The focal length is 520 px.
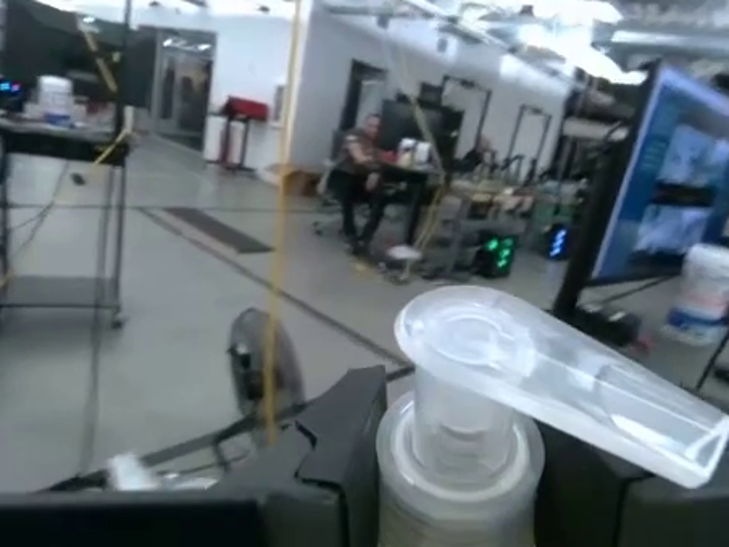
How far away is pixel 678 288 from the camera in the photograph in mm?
1217

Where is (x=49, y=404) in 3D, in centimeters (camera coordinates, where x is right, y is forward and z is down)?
(-131.1, 221.5, 54.6)

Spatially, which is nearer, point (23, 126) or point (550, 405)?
point (550, 405)

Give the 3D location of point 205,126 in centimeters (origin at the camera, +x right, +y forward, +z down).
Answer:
(-190.1, 639.9, -176.2)

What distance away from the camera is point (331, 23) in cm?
593.6

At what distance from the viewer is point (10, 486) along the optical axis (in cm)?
175.8

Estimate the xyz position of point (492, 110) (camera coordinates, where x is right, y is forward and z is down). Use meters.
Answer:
(1.429, 5.763, -1.806)

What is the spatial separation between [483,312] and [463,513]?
0.03m

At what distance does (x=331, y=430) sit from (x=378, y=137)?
5.18 meters

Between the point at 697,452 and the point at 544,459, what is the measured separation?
0.97 inches

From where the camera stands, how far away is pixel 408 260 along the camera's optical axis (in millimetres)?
5003

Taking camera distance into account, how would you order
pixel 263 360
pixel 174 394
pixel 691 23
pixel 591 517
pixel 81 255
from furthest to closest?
pixel 691 23 → pixel 81 255 → pixel 174 394 → pixel 263 360 → pixel 591 517

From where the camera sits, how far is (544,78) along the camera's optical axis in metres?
5.60

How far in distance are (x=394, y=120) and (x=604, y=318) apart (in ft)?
13.85

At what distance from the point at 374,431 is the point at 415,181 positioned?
197.22 inches

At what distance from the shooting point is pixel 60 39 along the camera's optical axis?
292.7 cm

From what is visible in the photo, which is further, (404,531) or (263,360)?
(263,360)

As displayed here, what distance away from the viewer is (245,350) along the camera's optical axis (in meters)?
1.93

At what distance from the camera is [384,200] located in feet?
16.93

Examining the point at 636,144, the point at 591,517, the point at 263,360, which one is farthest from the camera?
the point at 263,360

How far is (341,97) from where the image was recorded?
20.193ft

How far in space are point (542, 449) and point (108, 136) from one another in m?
2.96

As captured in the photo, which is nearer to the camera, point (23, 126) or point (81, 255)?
point (23, 126)
